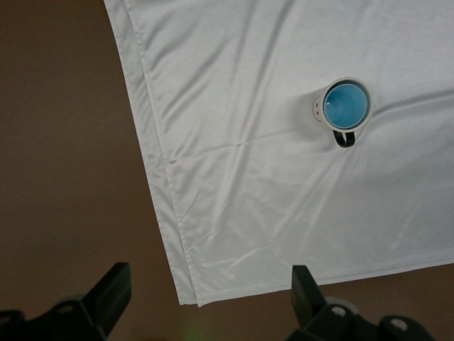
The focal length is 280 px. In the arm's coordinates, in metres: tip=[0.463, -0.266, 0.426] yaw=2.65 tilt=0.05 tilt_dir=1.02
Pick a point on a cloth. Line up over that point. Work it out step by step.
Cloth: pixel (257, 192)
Spot straight below the gripper: (225, 175)
Offset right in the image: about 0.070 m
Offset up in the image: about -0.039 m
Image right, in the arm's axes = (cos(yaw), sin(yaw)) = (cos(2.65), sin(2.65)) = (-0.882, 0.472)
Image up, in the arm's axes = (-sin(yaw), cos(yaw)) = (-0.472, -0.882)
Move = offset right * image right + offset up * image up = 0.070 * (-0.882, 0.472) + (-0.039) * (-0.472, -0.882) = (-0.043, 0.067) m
Goal = tip + move = (0.463, -0.266) + (-0.043, 0.067) = (0.420, -0.199) m
Distance to move = sqrt((-0.043)^2 + 0.067^2) = 0.080 m
Already lined up (within 0.02 m)? 0.080 >= 0.02, so no
